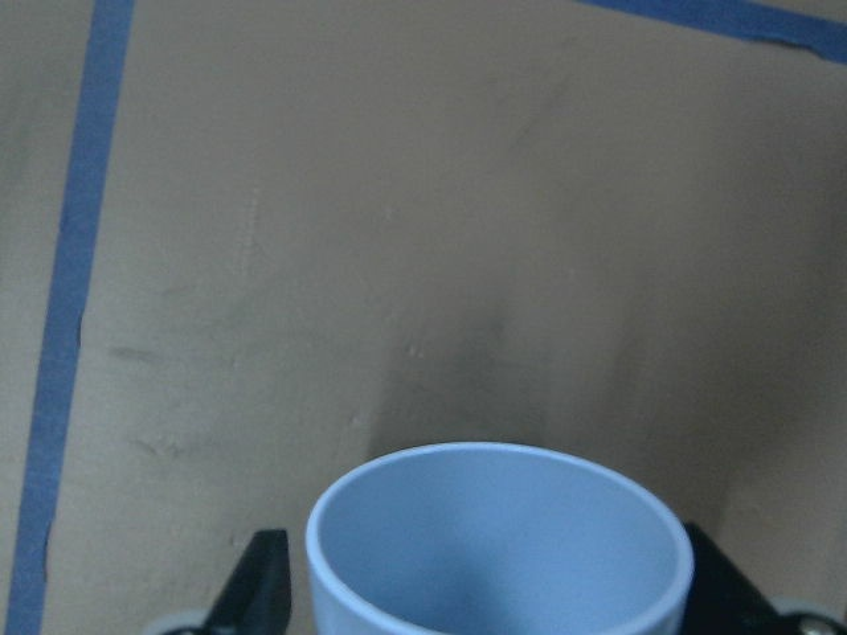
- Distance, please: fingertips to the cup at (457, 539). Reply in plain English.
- Straight-line range from the fingertips to the cup at (457, 539): 0.2 in.
